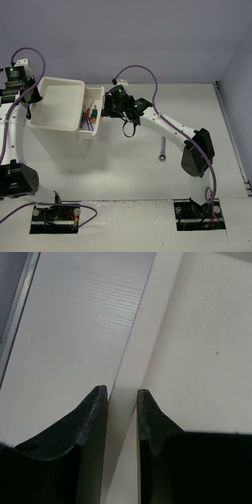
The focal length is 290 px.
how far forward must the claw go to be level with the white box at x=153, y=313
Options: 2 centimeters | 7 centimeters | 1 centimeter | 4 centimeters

2 centimeters

